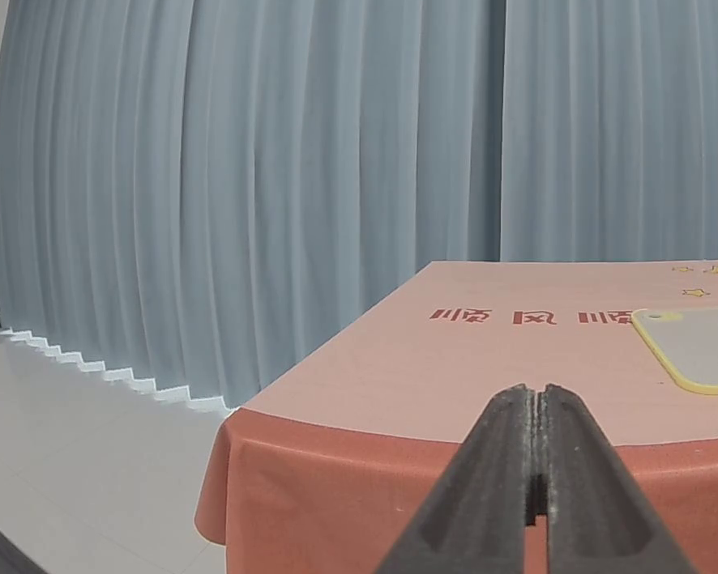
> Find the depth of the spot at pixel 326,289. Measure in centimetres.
150.3 centimetres
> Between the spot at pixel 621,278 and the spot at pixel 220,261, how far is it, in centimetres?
142.8 centimetres
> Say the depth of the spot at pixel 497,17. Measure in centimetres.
104.4 centimetres
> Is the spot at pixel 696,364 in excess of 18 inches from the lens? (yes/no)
no
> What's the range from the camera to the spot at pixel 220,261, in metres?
1.658 metres
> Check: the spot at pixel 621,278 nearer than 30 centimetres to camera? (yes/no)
no
